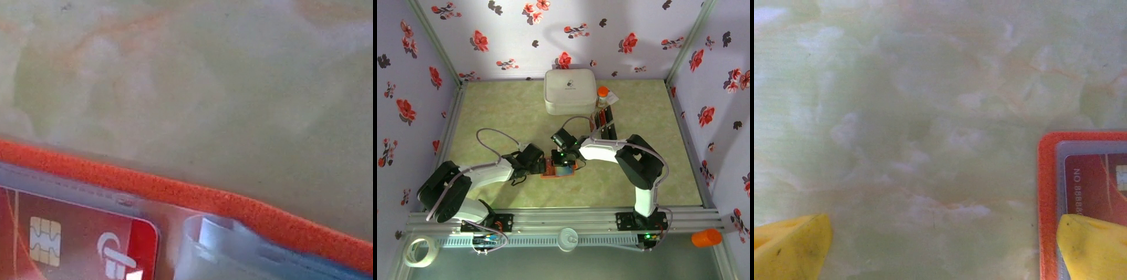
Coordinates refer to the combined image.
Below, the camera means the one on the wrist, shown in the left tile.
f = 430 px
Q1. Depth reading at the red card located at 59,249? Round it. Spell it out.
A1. Ten centimetres

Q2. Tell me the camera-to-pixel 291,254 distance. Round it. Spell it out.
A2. Eight centimetres

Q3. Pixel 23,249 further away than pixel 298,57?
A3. Yes

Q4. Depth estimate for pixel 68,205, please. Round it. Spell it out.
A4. Nine centimetres

